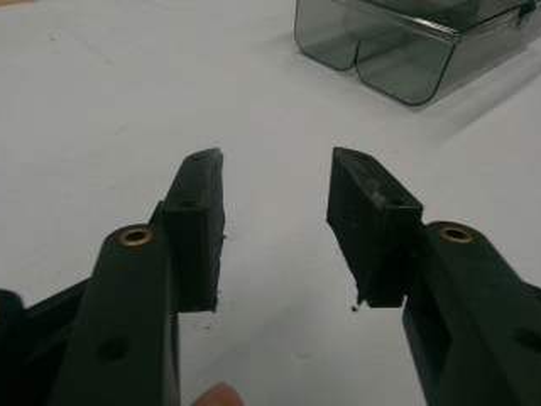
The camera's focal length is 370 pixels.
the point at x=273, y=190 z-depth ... 17.8 cm
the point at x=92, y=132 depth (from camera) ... 19.9 cm
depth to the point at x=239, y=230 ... 15.8 cm
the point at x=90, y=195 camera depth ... 16.6 cm
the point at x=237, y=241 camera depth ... 15.4 cm
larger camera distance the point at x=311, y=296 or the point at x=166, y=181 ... The point at x=166, y=181
